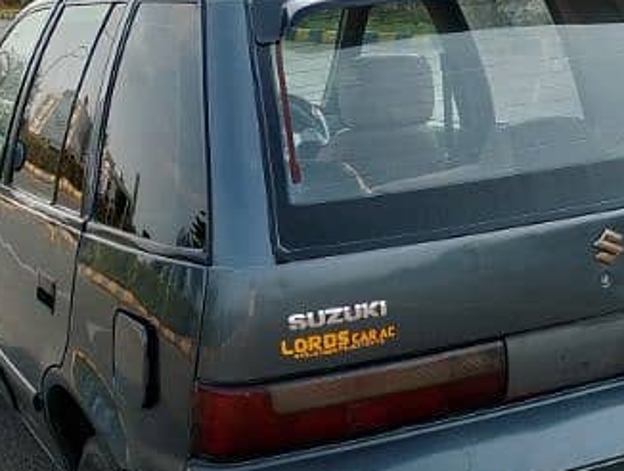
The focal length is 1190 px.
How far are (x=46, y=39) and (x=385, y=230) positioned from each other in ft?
5.40

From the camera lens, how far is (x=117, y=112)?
8.96 feet

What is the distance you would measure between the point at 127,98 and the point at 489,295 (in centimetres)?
97

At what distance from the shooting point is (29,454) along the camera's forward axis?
13.8ft

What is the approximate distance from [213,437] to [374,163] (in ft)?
2.01

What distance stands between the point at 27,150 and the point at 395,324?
1555 mm

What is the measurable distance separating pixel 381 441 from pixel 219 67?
0.79m

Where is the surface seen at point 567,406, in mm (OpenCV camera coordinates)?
(502, 337, 2305)

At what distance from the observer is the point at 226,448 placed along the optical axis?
2.16 metres

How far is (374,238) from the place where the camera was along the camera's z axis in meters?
2.20

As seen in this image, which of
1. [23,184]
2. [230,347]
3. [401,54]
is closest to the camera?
[230,347]

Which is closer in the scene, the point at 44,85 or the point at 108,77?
the point at 108,77

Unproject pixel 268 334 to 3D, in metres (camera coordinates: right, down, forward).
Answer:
(-0.08, 0.18, 2.12)

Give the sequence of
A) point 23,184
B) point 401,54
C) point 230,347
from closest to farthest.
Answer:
point 230,347 → point 401,54 → point 23,184

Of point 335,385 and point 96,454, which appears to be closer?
point 335,385

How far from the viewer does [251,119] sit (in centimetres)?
227

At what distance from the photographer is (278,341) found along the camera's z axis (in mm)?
2127

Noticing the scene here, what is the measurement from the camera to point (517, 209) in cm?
230

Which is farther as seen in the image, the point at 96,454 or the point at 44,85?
the point at 44,85

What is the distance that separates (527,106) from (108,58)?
3.32 ft

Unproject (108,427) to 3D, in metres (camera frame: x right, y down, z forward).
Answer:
(-0.42, 0.40, 2.49)

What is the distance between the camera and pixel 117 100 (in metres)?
2.75

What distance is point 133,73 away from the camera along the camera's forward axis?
2714 mm
